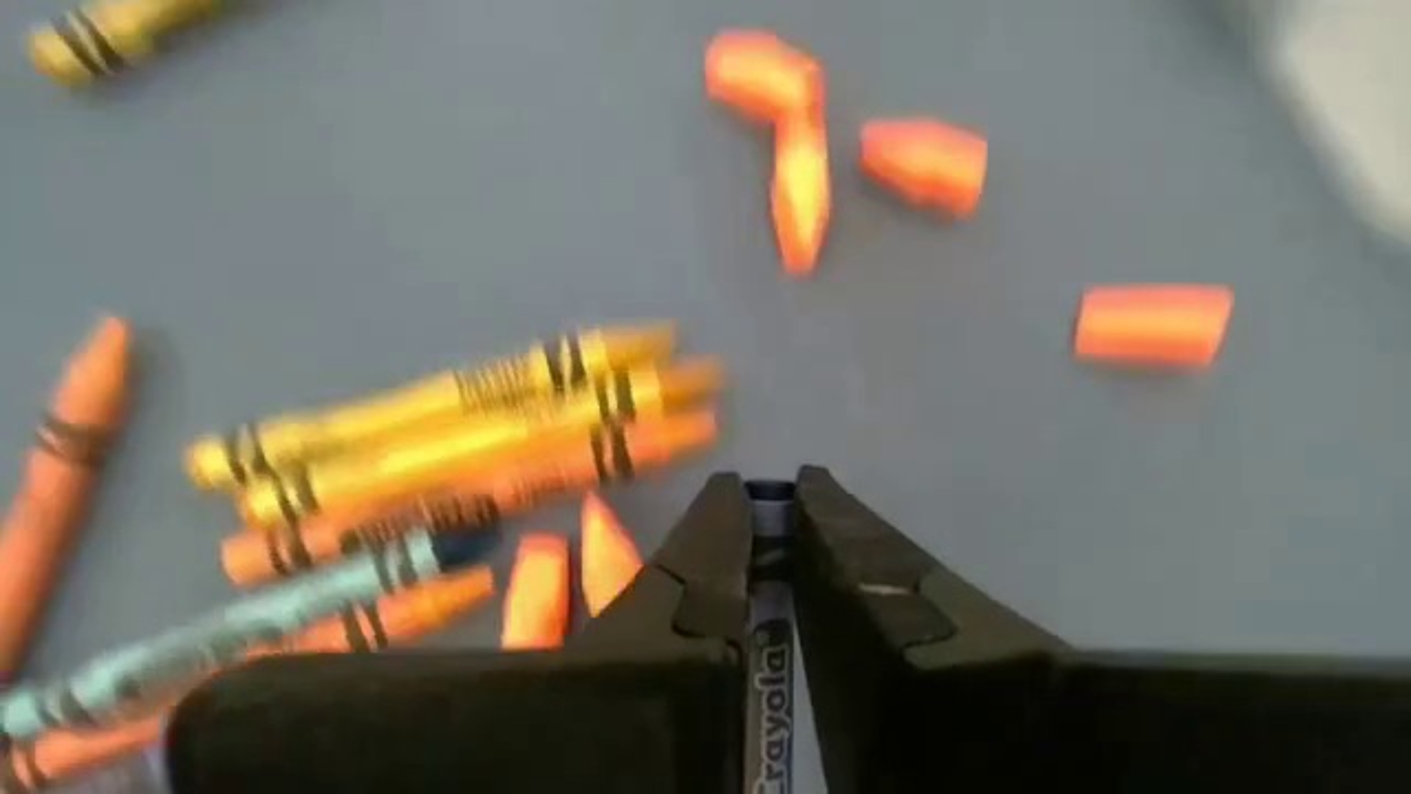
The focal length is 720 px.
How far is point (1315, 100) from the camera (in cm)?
15.0
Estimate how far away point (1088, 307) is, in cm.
14.1
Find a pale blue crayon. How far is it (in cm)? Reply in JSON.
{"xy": [148, 671], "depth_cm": 12.7}
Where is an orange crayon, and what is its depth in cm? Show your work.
Location: (922, 155)
Edges: (862, 144), (983, 178)
Size in the image = √((983 - 862)² + (178 - 144)²) = 126 px
Actual size ≈ 2.4 cm
Distance from the camera = focal length · actual size / size in the image = 720 · 2.4 / 126 = 13.7 cm
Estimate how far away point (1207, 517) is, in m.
0.138
